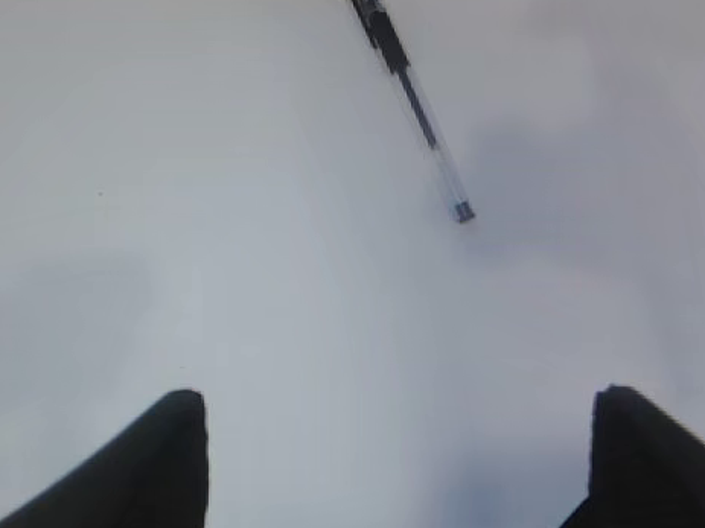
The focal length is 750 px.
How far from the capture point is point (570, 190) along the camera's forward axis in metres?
0.365

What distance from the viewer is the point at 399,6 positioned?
0.378m

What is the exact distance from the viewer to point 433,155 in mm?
367

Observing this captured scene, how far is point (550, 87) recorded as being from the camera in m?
0.372

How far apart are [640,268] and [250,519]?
0.218 metres

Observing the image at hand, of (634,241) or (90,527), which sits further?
(634,241)

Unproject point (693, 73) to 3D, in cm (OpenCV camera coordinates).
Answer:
(17.4, -9.7, 37.4)

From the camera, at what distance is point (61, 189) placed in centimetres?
36.4

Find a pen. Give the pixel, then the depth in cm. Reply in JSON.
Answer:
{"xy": [405, 82], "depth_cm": 36.9}

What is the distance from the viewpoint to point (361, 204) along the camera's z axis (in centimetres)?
36.4

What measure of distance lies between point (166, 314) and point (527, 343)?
0.171 m

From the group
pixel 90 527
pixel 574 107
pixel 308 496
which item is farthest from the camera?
pixel 574 107

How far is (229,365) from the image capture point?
0.352m

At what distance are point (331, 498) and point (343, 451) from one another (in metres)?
0.021

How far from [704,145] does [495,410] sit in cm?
16.9

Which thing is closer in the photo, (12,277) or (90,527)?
(90,527)

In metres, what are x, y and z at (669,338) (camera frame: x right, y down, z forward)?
(0.152, 0.036, 0.355)

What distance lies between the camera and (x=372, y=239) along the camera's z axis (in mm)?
361
